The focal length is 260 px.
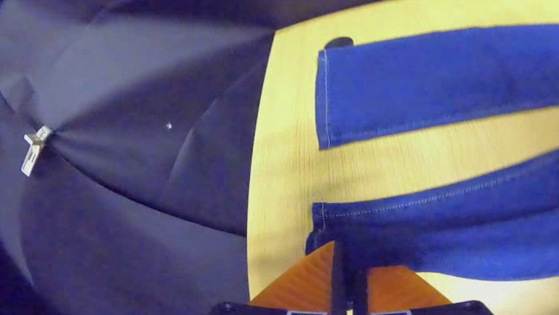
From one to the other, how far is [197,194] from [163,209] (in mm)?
95

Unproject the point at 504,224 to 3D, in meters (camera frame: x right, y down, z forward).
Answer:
(0.163, 0.066, 0.132)

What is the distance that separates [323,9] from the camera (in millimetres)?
421

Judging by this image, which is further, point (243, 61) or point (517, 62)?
point (243, 61)

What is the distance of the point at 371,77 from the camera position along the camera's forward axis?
31.1 centimetres

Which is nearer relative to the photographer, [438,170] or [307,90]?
[438,170]

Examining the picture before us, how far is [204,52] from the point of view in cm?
46.0

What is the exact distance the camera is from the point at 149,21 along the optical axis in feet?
1.207

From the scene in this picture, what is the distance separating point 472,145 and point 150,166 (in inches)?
22.38

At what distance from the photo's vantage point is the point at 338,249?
0.140m

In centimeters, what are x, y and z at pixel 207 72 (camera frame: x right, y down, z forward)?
(-15.9, -19.0, 49.2)

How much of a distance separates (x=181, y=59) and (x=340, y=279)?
49.1 centimetres

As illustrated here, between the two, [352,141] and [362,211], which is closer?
[362,211]

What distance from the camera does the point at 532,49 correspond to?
0.177m

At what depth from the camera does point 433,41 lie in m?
0.275

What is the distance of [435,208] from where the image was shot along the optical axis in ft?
0.582

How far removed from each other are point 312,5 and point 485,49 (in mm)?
331
